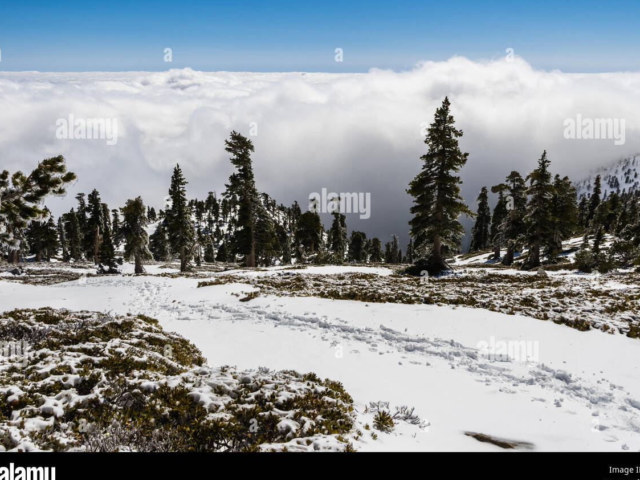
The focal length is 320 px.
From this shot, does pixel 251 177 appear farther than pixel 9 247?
Yes

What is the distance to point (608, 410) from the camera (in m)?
6.51

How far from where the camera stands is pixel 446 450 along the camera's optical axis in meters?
5.13

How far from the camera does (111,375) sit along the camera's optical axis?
6757 millimetres

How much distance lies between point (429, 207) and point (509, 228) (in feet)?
65.3

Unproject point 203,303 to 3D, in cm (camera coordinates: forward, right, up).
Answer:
(1874, -648, -355)

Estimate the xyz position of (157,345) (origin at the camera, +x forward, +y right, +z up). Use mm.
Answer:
(9664, -4637, -3018)

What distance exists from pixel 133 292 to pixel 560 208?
165 feet

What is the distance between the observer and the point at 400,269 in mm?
34161

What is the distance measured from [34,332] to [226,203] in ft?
99.2

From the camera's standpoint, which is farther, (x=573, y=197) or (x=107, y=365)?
(x=573, y=197)

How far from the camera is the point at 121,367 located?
7.26 meters

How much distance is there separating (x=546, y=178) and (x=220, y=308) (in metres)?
37.6

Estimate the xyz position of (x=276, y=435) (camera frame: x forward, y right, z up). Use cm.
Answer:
(513, -65, -301)

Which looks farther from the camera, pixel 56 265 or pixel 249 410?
pixel 56 265

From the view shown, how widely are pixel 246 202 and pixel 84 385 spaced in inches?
1349

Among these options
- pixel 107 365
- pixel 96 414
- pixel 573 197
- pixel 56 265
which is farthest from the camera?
pixel 56 265

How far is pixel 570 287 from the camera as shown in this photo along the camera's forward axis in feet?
65.8

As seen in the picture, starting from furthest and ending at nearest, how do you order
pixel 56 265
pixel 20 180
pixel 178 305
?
pixel 56 265 → pixel 178 305 → pixel 20 180

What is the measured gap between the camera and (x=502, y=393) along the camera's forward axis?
743 centimetres

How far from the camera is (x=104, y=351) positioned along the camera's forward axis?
7930 mm

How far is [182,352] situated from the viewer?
9484 mm
